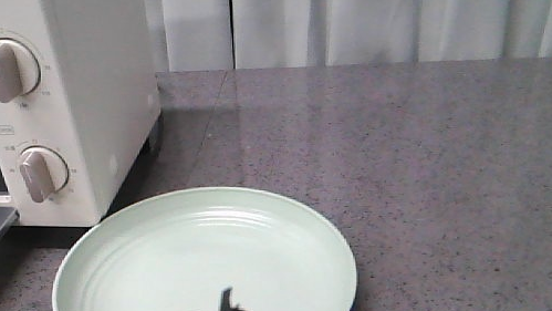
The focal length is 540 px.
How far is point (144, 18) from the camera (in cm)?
50.5
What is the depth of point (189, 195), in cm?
43.7
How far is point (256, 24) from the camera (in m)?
0.695
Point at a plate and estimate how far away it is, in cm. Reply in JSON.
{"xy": [156, 263], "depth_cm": 40.0}
